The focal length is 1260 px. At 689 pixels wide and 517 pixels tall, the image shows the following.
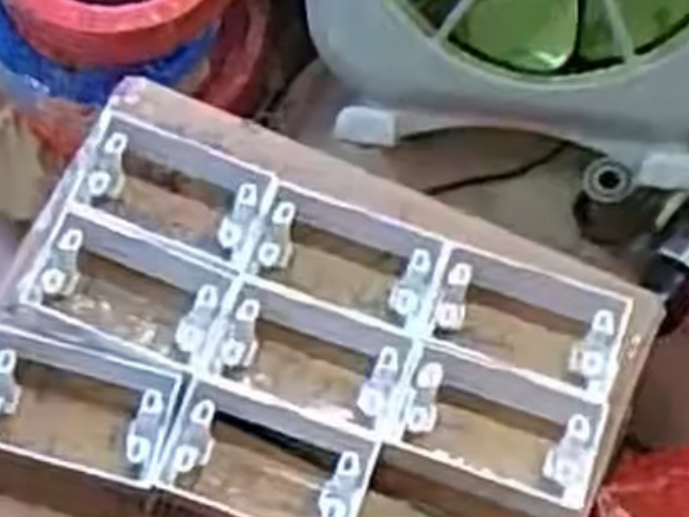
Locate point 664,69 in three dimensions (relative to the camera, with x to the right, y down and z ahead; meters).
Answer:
(0.232, -0.137, 0.950)

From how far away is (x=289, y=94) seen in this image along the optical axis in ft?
3.789

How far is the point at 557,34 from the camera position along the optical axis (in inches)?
38.42

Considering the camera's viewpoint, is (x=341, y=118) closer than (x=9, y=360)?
No

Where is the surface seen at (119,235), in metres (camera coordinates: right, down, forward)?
(-0.148, -0.015, 0.817)

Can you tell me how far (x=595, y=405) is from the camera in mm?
799

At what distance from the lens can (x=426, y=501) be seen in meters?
0.788

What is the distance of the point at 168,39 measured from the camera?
0.971m

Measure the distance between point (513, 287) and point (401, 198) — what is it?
0.095m

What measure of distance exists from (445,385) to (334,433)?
9.1cm

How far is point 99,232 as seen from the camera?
817 mm

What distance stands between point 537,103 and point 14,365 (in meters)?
0.440

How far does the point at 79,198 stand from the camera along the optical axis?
829mm

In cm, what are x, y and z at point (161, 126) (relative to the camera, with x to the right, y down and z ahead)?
(-13.1, -9.4, 89.4)

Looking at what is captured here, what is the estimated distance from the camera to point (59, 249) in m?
0.805

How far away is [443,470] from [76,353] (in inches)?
9.41

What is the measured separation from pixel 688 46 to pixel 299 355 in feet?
1.223

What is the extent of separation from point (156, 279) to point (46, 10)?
0.864 feet

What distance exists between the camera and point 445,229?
0.855 metres
